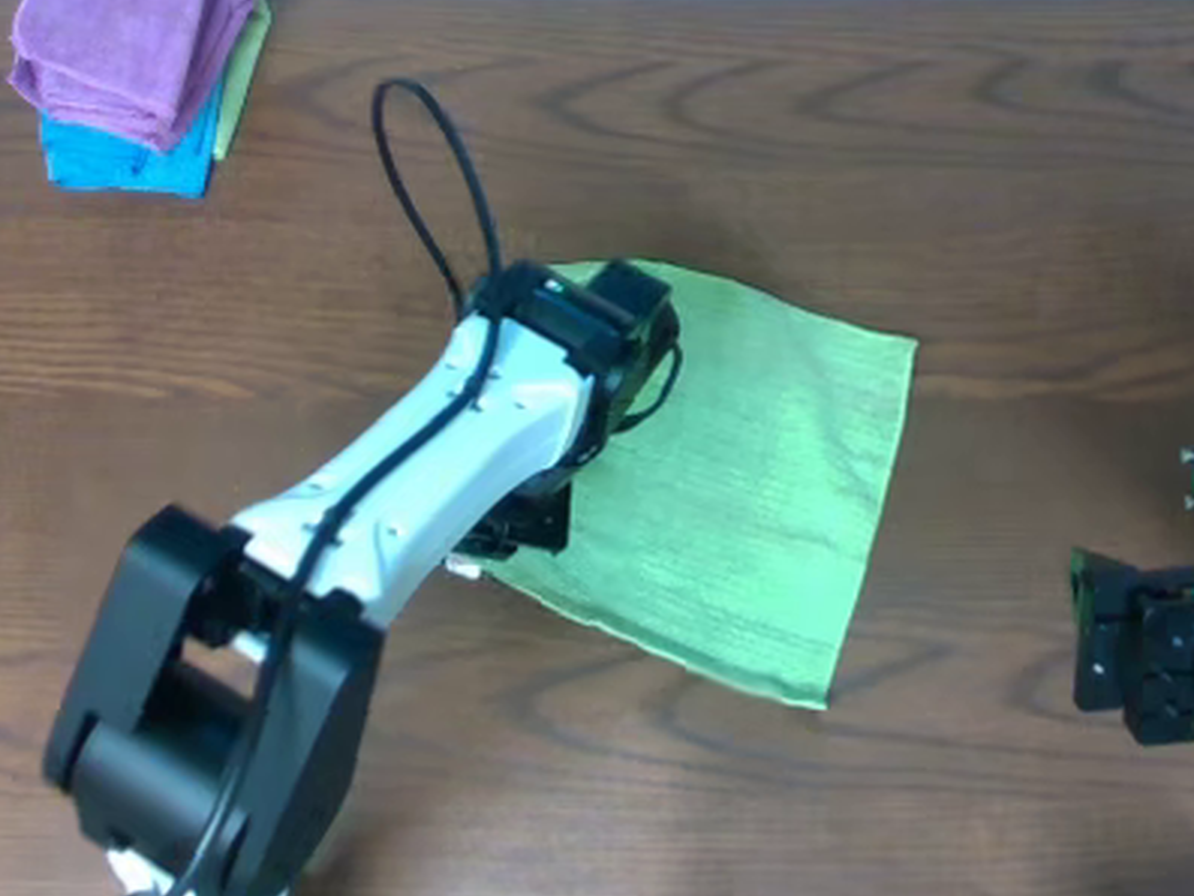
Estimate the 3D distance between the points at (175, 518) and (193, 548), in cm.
1.5
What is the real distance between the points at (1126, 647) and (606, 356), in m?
0.250
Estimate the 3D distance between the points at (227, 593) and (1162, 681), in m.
0.360
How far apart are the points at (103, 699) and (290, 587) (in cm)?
7.7
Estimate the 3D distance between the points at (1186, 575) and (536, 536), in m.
0.360
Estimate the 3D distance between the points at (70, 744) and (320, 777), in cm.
9.0
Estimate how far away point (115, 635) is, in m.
0.471
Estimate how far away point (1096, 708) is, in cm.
57.8
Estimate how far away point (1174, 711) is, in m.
0.548
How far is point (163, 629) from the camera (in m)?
0.465
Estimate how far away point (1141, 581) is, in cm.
54.6
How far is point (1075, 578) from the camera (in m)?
0.618
